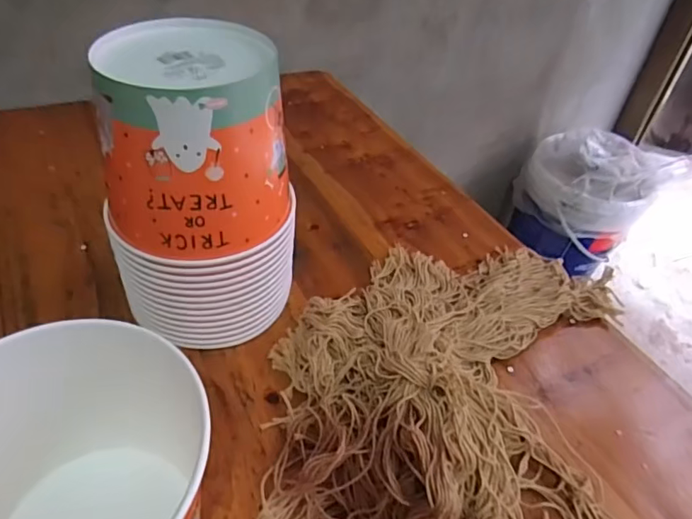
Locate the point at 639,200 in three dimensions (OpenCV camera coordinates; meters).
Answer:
(0.691, -0.141, 1.259)

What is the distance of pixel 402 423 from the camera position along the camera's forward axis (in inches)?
14.90

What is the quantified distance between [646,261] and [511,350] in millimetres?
1396

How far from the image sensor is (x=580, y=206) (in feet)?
4.19

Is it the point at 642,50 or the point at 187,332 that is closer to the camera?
the point at 187,332

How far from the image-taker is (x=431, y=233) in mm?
609

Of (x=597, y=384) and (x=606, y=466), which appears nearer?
(x=606, y=466)

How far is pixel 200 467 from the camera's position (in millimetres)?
257

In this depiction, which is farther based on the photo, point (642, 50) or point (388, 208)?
point (642, 50)

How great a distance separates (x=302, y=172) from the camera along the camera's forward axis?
0.68 meters

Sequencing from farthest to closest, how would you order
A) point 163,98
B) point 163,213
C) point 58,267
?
1. point 58,267
2. point 163,213
3. point 163,98

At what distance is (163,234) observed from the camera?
0.38 m

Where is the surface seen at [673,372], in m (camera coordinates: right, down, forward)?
(0.812, 0.281, 1.344)

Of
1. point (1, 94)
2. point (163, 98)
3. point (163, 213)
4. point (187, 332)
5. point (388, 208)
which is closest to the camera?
point (163, 98)

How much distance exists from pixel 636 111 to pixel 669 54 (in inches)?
7.01

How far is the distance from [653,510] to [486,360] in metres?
0.15

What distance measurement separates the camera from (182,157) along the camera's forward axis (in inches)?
13.57

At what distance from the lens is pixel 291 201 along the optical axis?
1.514 ft

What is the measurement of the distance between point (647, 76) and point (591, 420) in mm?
1395

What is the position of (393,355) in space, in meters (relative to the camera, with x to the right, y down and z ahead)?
(0.038, 0.076, 0.420)

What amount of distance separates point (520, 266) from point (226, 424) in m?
0.34

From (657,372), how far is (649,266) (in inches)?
52.04

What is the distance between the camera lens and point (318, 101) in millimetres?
836
